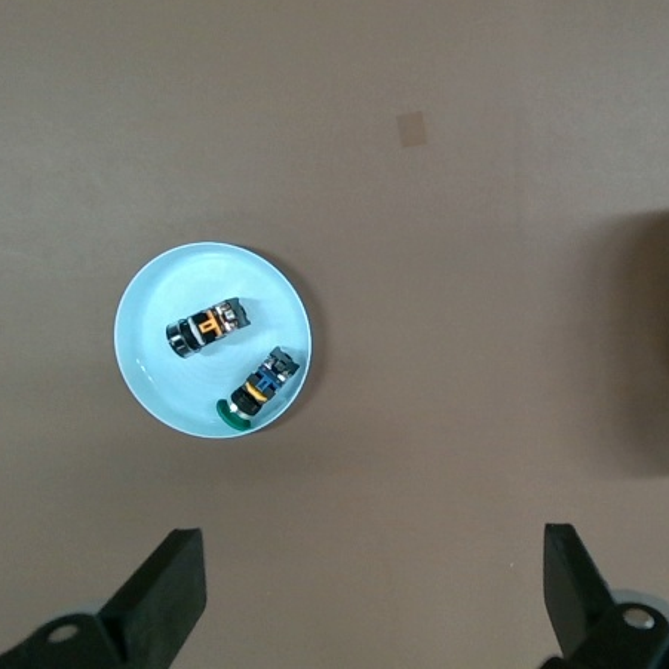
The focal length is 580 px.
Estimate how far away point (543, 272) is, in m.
0.54
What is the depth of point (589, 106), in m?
0.52
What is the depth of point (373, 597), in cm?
58.1
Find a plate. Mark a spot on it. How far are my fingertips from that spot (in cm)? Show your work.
Where the fingertips would meet: at (377, 536), depth ≈ 16.4 cm
Plate: at (193, 276), depth ≈ 54.6 cm
Ahead = object depth - fingertip depth = 54.6 - 16.4 = 38.2 cm
Right of the fingertips ≈ -20.0 cm
Down from the fingertips ≈ -10.3 cm
Straight-line distance = √(ahead² + right² + down²) = √(38.2² + (-20.0)² + (-10.3)²) = 44.3 cm
